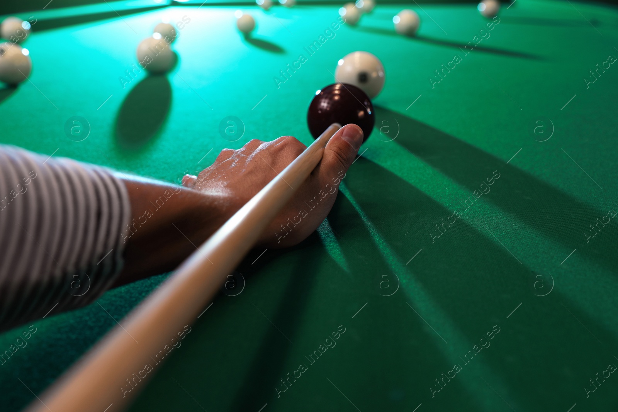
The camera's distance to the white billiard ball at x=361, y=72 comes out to seventy-nine centimetres.
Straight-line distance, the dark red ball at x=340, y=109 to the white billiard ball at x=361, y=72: nineteen centimetres.
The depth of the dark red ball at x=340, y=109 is sixty-two centimetres.
